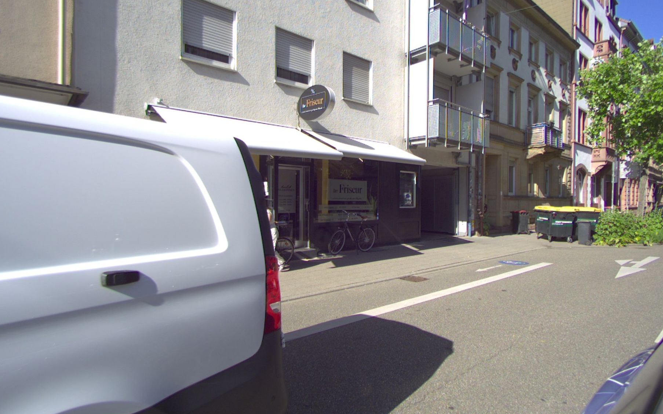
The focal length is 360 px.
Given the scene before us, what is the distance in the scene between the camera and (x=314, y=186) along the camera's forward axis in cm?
980

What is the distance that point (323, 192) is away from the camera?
9954 millimetres

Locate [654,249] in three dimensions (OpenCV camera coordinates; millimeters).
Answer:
(10391, 1328, 11830)

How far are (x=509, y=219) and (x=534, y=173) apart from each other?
431cm

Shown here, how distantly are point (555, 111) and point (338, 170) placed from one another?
15.4 metres

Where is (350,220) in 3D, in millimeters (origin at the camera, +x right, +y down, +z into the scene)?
(550, 369, 10235)

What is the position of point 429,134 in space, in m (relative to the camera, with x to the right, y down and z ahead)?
(3.07, -2.19, 11.31)

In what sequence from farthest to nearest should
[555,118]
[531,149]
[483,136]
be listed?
1. [555,118]
2. [531,149]
3. [483,136]

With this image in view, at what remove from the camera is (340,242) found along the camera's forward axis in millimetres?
9851

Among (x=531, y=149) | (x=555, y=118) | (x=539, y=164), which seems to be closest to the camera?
(x=531, y=149)

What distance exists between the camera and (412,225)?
12.4 metres

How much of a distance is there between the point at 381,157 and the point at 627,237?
35.7 feet

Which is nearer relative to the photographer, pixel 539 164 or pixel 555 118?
pixel 539 164

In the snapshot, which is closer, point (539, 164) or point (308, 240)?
point (308, 240)

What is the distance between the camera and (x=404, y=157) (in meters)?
9.63

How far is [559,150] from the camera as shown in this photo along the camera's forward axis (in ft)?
62.9

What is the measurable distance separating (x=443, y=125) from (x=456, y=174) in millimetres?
4459

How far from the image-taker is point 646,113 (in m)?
14.4

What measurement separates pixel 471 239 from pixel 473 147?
11.1ft

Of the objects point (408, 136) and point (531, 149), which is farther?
point (531, 149)

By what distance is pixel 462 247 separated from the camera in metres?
11.7

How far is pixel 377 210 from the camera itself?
37.7ft

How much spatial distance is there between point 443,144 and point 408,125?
1.53 metres
